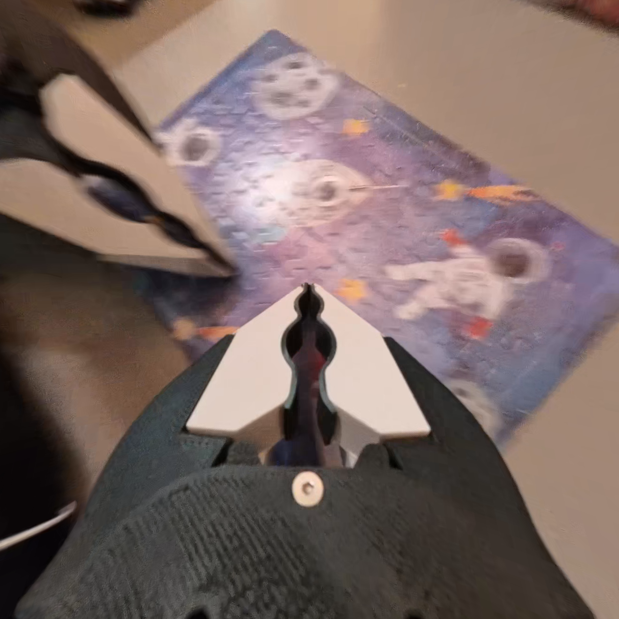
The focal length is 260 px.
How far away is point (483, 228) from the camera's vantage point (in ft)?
0.50

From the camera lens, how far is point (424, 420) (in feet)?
0.22

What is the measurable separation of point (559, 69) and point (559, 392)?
0.21 m

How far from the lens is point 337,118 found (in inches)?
7.18

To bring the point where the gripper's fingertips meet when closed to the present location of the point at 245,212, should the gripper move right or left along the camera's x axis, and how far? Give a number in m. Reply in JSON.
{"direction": "left", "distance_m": 0.043}

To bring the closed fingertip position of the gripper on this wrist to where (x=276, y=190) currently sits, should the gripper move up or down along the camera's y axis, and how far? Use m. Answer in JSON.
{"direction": "up", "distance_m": 0.066}

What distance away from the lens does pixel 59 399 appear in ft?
0.54

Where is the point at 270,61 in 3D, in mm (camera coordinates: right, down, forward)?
(-30, -192, 201)

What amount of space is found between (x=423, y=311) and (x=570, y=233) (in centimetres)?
9.3

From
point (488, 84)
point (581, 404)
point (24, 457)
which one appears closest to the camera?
point (581, 404)

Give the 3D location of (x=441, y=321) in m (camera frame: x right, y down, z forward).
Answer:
(0.073, 0.007, 0.144)

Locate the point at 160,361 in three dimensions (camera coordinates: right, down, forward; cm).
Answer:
(-9.2, 3.2, 16.0)

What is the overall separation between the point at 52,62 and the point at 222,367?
13.6 centimetres

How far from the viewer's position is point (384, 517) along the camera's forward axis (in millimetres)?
46

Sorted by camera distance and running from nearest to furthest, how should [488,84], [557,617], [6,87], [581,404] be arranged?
[557,617] < [6,87] < [581,404] < [488,84]

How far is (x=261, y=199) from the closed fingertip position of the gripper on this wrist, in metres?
0.07

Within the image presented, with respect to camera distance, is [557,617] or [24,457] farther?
[24,457]

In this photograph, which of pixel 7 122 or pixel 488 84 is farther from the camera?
pixel 488 84

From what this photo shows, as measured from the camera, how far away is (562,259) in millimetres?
143

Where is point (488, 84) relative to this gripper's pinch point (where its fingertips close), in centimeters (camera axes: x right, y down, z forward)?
(12.0, -13.7, 2.2)

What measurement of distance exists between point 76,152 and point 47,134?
1.3 cm

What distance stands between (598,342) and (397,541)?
160mm

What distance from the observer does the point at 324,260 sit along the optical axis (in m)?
0.16

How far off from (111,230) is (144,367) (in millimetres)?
85

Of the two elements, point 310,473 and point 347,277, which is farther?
point 347,277

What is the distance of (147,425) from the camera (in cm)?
6.5

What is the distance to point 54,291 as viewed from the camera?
18.1 centimetres
